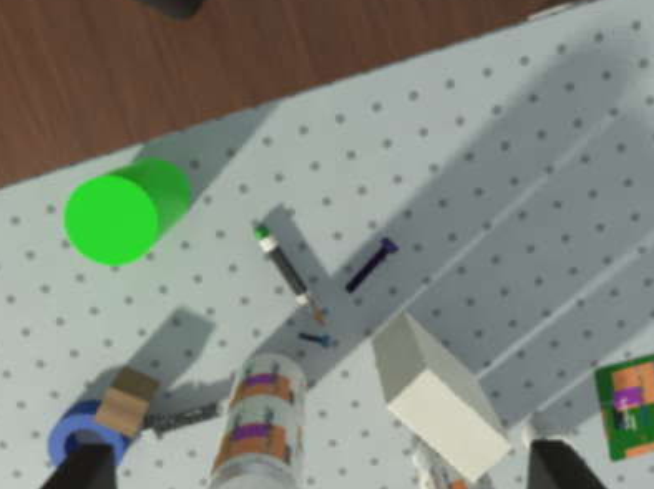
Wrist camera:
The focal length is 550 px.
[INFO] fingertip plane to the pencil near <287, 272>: 260 mm.
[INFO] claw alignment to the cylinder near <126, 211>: 110 mm to the left / 31 mm up.
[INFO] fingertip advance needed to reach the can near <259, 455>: 147 mm.
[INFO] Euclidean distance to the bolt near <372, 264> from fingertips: 265 mm.
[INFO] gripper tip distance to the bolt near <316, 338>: 278 mm.
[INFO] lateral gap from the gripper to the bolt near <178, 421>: 110 mm to the left.
